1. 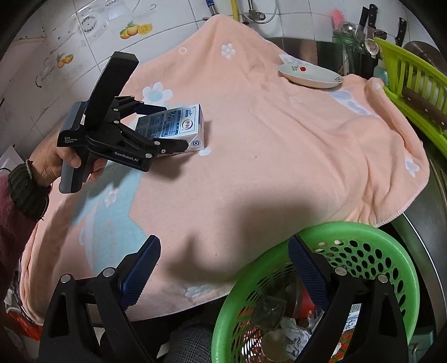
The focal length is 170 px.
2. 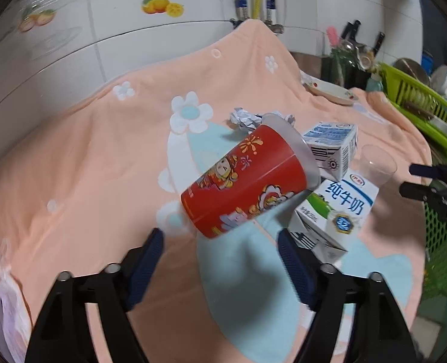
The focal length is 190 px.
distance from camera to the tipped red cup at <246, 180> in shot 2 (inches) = 6
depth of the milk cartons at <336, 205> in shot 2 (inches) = 6
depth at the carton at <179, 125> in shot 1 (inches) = 9
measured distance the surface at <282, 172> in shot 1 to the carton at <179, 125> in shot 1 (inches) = 6
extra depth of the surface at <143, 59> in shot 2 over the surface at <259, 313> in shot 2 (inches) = 5
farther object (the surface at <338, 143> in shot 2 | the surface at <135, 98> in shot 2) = surface at <135, 98> in shot 2
